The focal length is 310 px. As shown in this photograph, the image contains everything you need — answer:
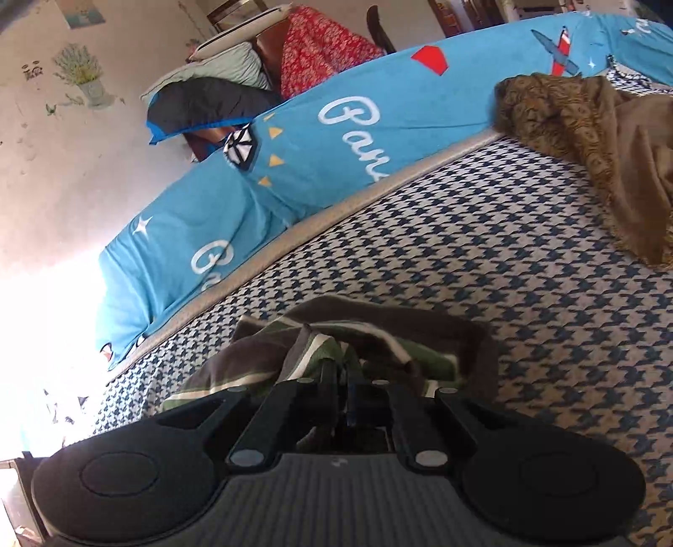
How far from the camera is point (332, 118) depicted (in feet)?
1.315

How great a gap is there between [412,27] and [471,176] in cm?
369.8

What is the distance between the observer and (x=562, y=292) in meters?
0.210

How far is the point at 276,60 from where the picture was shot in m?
1.003

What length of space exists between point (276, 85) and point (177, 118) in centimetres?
43.3

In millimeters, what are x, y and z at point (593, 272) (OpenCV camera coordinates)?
(220, -17, 204)

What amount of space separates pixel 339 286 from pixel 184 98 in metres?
1.142

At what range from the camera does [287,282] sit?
0.389m

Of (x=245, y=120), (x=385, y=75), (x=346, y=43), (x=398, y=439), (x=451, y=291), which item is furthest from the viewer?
(x=245, y=120)

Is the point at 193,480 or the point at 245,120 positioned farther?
the point at 245,120

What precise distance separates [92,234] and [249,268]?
0.878 meters

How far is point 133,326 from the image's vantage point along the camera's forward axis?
482 mm

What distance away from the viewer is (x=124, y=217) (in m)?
1.008

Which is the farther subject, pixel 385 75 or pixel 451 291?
pixel 385 75

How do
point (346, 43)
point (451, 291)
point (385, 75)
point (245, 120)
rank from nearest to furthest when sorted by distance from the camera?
1. point (451, 291)
2. point (385, 75)
3. point (346, 43)
4. point (245, 120)

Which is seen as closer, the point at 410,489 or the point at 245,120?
the point at 410,489

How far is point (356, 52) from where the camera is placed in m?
0.935

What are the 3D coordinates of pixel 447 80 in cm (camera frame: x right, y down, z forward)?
(17.2, -33.4, 39.1)

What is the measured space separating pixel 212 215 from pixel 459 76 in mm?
450

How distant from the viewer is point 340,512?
4.3 centimetres

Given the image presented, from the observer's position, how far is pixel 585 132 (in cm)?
24.3

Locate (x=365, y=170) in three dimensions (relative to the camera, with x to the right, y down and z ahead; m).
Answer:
(0.040, -0.178, 0.433)

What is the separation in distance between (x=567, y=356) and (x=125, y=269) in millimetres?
593
